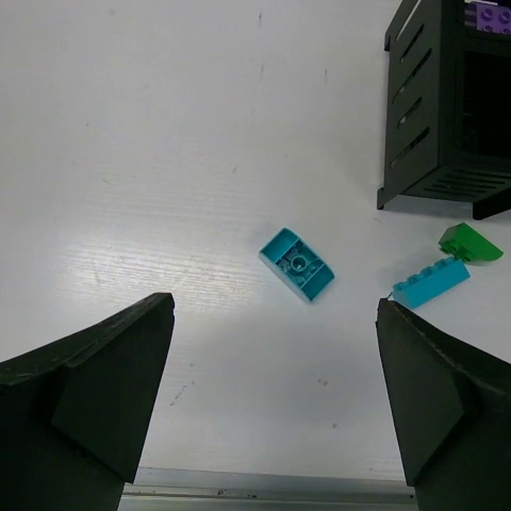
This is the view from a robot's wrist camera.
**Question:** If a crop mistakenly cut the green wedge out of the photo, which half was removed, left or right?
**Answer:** right

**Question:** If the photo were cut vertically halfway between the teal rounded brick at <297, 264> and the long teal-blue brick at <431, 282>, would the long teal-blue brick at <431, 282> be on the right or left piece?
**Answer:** right

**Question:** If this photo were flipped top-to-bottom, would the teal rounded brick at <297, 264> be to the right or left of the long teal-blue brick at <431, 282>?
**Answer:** left

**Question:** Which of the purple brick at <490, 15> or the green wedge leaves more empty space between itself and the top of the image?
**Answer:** the green wedge

